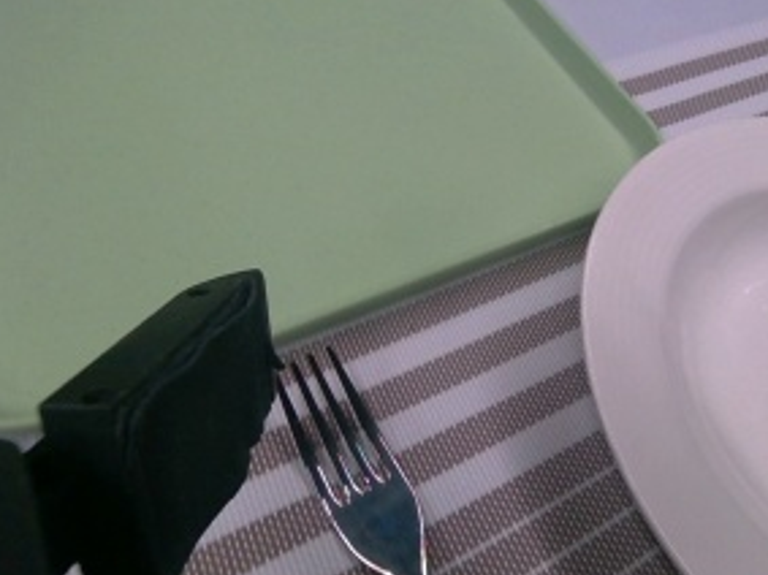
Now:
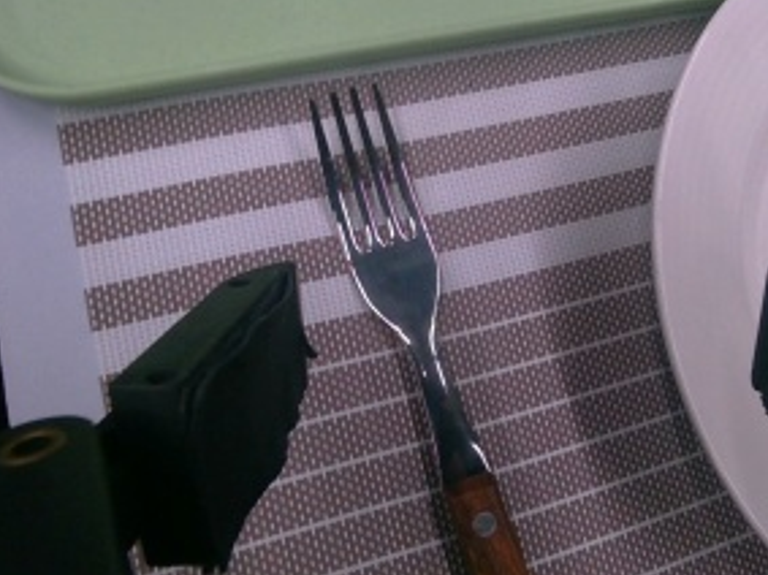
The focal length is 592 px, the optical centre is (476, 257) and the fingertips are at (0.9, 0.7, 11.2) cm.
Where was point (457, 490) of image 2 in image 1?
out of view
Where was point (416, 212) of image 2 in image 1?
[386, 453]
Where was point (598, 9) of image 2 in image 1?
[502, 244]
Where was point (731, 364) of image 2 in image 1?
[709, 514]
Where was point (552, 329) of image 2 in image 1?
[539, 535]
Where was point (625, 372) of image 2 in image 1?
[622, 561]
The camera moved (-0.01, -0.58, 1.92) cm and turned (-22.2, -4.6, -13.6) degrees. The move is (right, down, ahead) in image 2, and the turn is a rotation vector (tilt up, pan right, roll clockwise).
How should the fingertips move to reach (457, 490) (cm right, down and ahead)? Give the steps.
Match in image 1: out of view, so can't triangulate
Estimated depth ~ 14.9 cm
Right of the camera = (x - centre x) * depth / focal length = (457 - 476) * 14.9 / 592 = -0.5 cm
Down from the camera = (y - centre y) * depth / focal length = (490 - 257) * 14.9 / 592 = 5.9 cm
From the fingertips = (right, down, depth) - fingertips = (-0.5, 5.9, 14.9) - (0.9, 0.7, 11.2) = (-1.4, 5.2, 3.7) cm
Between the fingers? no
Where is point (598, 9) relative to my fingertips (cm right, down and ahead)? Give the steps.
Match in image 1: (502, 244)
Lens distortion: small
With the camera's turn undone = (502, 244) rotated by (22.2, 4.6, 13.6) degrees = (586, 15)
Disparity in x = 586 - 598 = -12 px
Pixels from centre = 586 - 476 = 110 px
Depth = (focal length * move right - pixels from centre * move ahead) / disparity = (592 * (-0.01) - 110 * 1.92) / (-12) = (-5.92 - 211.2) / (-12) = -217.12 / (-12) = 18.1 cm
Right of the camera = (x - centre x) * depth / focal length = (598 - 476) * 18.1 / 592 = 3.7 cm
Down from the camera = (y - centre y) * depth / focal length = (9 - 257) * 18.1 / 592 = -7.6 cm
From the fingertips = (right, down, depth) - fingertips = (3.7, -7.6, 18.1) - (0.9, 0.7, 11.2) = (2.8, -8.3, 6.9) cm
Between the fingers? no
